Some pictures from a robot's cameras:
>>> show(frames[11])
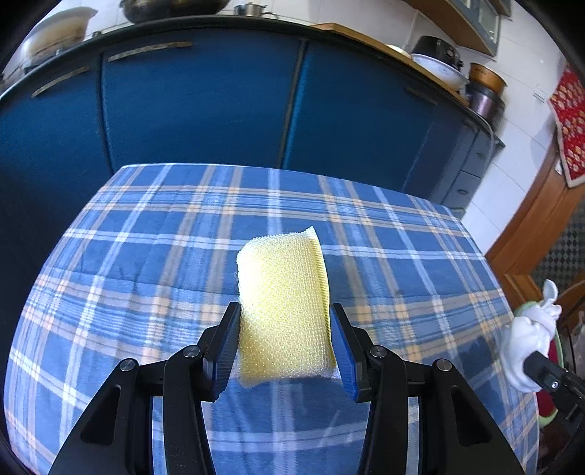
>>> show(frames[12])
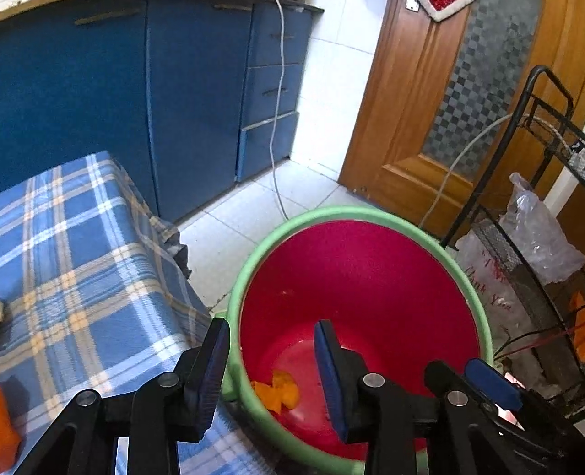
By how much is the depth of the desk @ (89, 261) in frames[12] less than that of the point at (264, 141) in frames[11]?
10.3 inches
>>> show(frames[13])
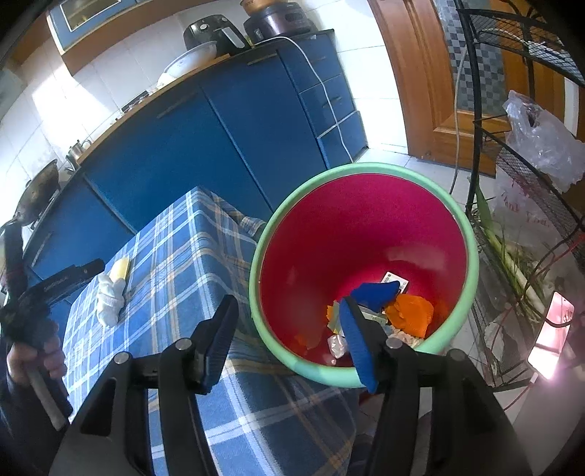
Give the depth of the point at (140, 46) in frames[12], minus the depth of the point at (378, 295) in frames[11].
11.1 inches
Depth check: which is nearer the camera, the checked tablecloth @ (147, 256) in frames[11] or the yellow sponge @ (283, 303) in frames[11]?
The yellow sponge
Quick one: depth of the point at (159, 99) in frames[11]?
Roughly 11.3 inches
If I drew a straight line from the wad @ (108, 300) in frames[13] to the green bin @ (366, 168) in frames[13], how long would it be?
Roughly 16.0 inches
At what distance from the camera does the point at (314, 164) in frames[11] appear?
Roughly 20.5 inches
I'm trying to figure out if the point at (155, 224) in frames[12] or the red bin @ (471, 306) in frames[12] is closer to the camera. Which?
The red bin @ (471, 306) in frames[12]
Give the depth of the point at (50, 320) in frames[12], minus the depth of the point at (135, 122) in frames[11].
-6.4 inches
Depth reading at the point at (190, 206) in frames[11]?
Roughly 8.6 inches
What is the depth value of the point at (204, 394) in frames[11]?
Roughly 2.5 inches
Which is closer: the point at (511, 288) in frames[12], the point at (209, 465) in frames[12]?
The point at (209, 465) in frames[12]
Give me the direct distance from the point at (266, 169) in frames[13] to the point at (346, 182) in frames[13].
Roughly 25.6 inches
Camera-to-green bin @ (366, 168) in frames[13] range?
Roughly 10.2 inches
